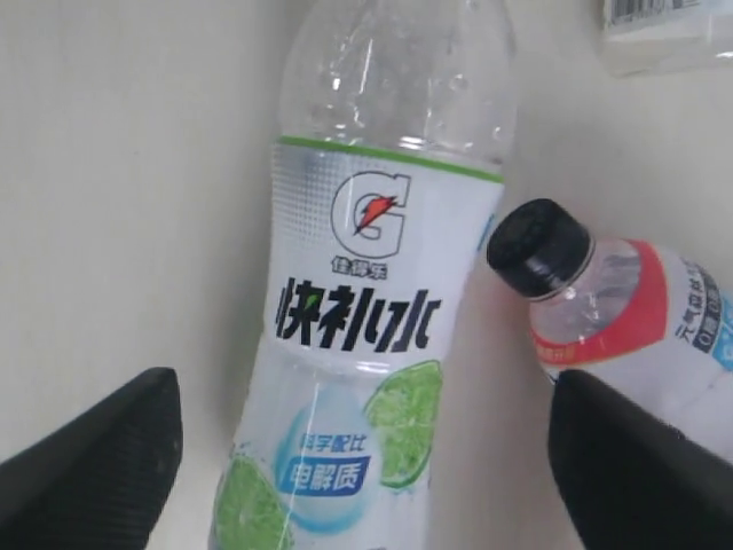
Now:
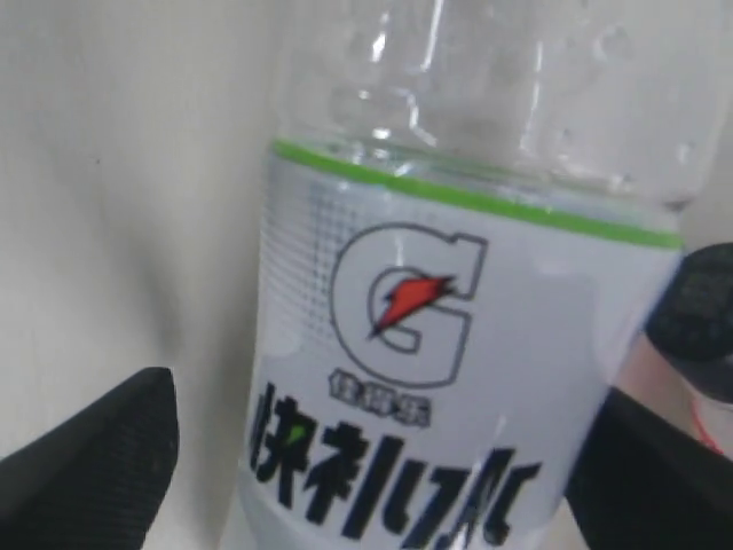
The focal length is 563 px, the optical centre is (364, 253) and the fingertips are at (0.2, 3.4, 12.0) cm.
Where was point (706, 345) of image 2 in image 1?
[514, 257]
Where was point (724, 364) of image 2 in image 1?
[524, 266]
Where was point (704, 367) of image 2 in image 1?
[515, 270]
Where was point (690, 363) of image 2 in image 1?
[508, 271]
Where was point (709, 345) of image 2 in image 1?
[516, 257]
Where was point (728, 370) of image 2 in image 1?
[527, 270]
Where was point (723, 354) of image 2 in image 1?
[523, 260]
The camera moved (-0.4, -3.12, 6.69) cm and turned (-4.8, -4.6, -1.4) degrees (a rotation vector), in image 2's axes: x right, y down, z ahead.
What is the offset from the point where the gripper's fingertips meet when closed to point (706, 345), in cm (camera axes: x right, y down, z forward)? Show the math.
Same point in image 1: (514, 257)
Lens distortion: small
Corrected for the turn = (514, 257) rotated by (4.8, 4.6, 1.4) degrees = (565, 214)
Shift in x = 565 - 706 = -141 px
Pixels from centre = 565 - 364 = 201 px
Depth = (focal length * move right - pixels from centre * move ahead) / shift = (563 * (-0.4) - 201 * 6.69) / (-141) = (-225.2 - 1344.69) / (-141) = -1569.89 / (-141) = 11.1 cm
Right of the camera = (x - centre x) * depth / focal length = (706 - 364) * 11.1 / 563 = 6.7 cm
Down from the camera = (y - centre y) * depth / focal length = (345 - 253) * 11.1 / 563 = 1.8 cm
Offset = (right, down, depth) - fingertips = (6.7, 1.8, 11.1) - (0.2, 3.4, 12.0) = (6.5, -1.6, -0.9) cm
Would closing now pinch that exact spot? no
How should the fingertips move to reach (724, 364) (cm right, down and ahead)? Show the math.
Same point in image 1: (524, 266)
Lens distortion: small
Corrected for the turn = (524, 266) rotated by (4.8, 4.6, 1.4) degrees = (575, 223)
Shift in x = 575 - 724 = -149 px
Pixels from centre = 575 - 364 = 211 px
Depth = (focal length * move right - pixels from centre * move ahead) / shift = (563 * (-0.4) - 211 * 6.69) / (-149) = (-225.2 - 1411.59) / (-149) = -1636.79 / (-149) = 11.0 cm
Right of the camera = (x - centre x) * depth / focal length = (724 - 364) * 11.0 / 563 = 7.0 cm
Down from the camera = (y - centre y) * depth / focal length = (364 - 253) * 11.0 / 563 = 2.2 cm
Offset = (right, down, depth) - fingertips = (7.0, 2.2, 11.0) - (0.2, 3.4, 12.0) = (6.8, -1.2, -1.0) cm
Would closing now pinch that exact spot? no
